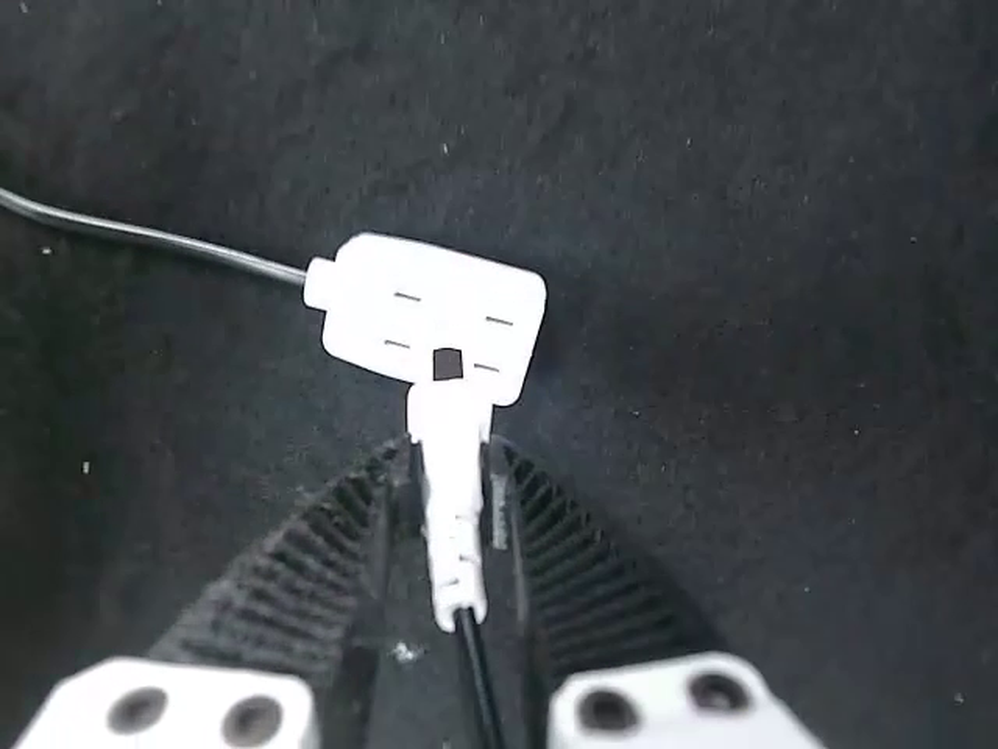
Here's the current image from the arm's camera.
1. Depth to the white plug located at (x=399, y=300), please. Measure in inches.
6.3 in
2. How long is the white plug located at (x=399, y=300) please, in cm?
5.6 cm
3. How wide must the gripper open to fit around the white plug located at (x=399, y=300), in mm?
32 mm
